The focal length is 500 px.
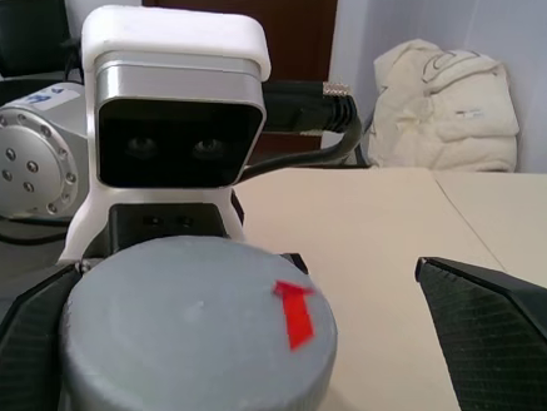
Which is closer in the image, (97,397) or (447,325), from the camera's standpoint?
(97,397)

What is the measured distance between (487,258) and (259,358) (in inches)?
17.71

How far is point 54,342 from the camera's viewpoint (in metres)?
0.07

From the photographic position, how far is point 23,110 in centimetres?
20.9

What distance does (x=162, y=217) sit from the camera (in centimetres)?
14.0

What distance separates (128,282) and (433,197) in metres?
0.53

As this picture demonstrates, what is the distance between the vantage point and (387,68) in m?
1.43

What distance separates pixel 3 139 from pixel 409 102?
115.6 centimetres

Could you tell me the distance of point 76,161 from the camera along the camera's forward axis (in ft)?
0.70

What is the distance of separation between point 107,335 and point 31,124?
166 mm

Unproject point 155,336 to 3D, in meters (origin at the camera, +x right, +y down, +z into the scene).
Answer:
(-0.018, 0.020, 0.073)

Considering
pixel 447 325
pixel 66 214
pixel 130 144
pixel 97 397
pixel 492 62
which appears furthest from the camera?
pixel 492 62

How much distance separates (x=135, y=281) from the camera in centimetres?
8.4

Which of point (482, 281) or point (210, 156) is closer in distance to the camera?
point (482, 281)

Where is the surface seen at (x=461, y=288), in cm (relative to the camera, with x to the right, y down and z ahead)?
(3.2, 1.5, 8.8)

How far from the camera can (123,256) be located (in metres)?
0.09

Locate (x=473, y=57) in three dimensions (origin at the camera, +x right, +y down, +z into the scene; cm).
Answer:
(45.2, -33.6, 120.1)

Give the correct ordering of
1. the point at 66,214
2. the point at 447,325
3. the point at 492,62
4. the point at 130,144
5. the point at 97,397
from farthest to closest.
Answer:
the point at 492,62 > the point at 66,214 > the point at 130,144 > the point at 447,325 > the point at 97,397

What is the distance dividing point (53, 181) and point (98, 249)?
78 mm

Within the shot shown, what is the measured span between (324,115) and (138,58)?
59 mm

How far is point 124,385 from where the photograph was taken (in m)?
0.07

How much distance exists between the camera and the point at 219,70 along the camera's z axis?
4.59 inches

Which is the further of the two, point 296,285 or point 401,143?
point 401,143
